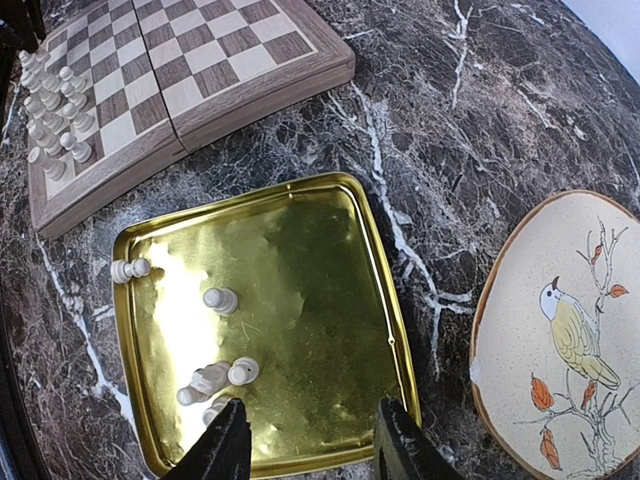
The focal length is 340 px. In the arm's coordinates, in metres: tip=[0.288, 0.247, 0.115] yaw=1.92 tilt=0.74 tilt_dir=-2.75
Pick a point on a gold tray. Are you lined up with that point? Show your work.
Gold tray: at (294, 245)
Spot straight below the gripper: (321, 379)
Error right in the image ≈ -0.015 m
Error up in the image ≈ 0.082 m
Image right, in the arm's axes = (cos(yaw), sin(yaw)) = (cos(1.92), sin(1.92)) = (-0.342, 0.940)
Image up, in the arm's axes = (-sin(yaw), cos(yaw)) = (-0.940, -0.342)
Move = error right * image right + error up * image up = -0.015 * (-0.342, 0.940) + 0.082 * (-0.940, -0.342) = (-0.072, -0.042) m
Target = tip + move = (0.288, 0.247) + (-0.072, -0.042) = (0.216, 0.205) m
Length of the move = sqrt((-0.072)^2 + (-0.042)^2) = 0.083 m
Lined up (within 0.02 m)? 0.083 >= 0.02, so no
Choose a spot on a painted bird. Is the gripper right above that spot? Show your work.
Painted bird: at (574, 329)
Spot straight below the gripper: (321, 379)
Error right in the image ≈ 0.172 m
Error up in the image ≈ 0.016 m
Image right, in the arm's axes = (cos(yaw), sin(yaw)) = (cos(1.92), sin(1.92)) = (-0.342, 0.940)
Image up, in the arm's axes = (-sin(yaw), cos(yaw)) = (-0.940, -0.342)
Move = error right * image right + error up * image up = 0.172 * (-0.342, 0.940) + 0.016 * (-0.940, -0.342) = (-0.074, 0.156) m
Target = tip + move = (0.288, 0.247) + (-0.074, 0.156) = (0.214, 0.403) m
Length of the move = sqrt((-0.074)^2 + 0.156^2) = 0.173 m
Lined up (within 0.02 m)? 0.173 >= 0.02, so no
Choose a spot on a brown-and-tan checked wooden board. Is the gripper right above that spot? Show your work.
Brown-and-tan checked wooden board: at (181, 72)
Spot straight below the gripper: (321, 379)
Error right in the image ≈ -0.105 m
Error up in the image ≈ 0.219 m
Image right, in the arm's axes = (cos(yaw), sin(yaw)) = (cos(1.92), sin(1.92)) = (-0.342, 0.940)
Image up, in the arm's axes = (-sin(yaw), cos(yaw)) = (-0.940, -0.342)
Move = error right * image right + error up * image up = -0.105 * (-0.342, 0.940) + 0.219 * (-0.940, -0.342) = (-0.170, -0.174) m
Target = tip + move = (0.288, 0.247) + (-0.170, -0.174) = (0.118, 0.073) m
Length of the move = sqrt((-0.170)^2 + (-0.174)^2) = 0.243 m
Lined up (within 0.02 m)? 0.243 >= 0.02, so no
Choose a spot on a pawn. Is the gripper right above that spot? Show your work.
Pawn: at (81, 150)
Spot straight below the gripper: (321, 379)
Error right in the image ≈ -0.177 m
Error up in the image ≈ 0.152 m
Image right, in the arm's axes = (cos(yaw), sin(yaw)) = (cos(1.92), sin(1.92)) = (-0.342, 0.940)
Image up, in the arm's axes = (-sin(yaw), cos(yaw)) = (-0.940, -0.342)
Move = error right * image right + error up * image up = -0.177 * (-0.342, 0.940) + 0.152 * (-0.940, -0.342) = (-0.082, -0.218) m
Target = tip + move = (0.288, 0.247) + (-0.082, -0.218) = (0.206, 0.029) m
Length of the move = sqrt((-0.082)^2 + (-0.218)^2) = 0.233 m
Lined up (within 0.02 m)? 0.233 >= 0.02, so no
